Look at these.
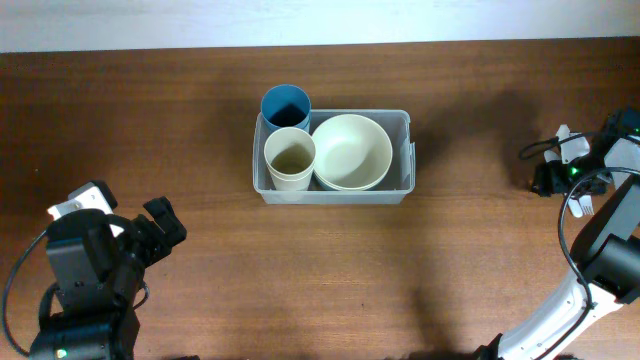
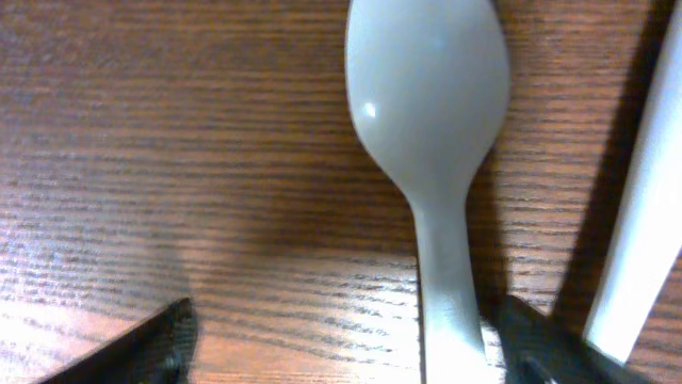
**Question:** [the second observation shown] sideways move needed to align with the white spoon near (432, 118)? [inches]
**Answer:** 0.8 inches right

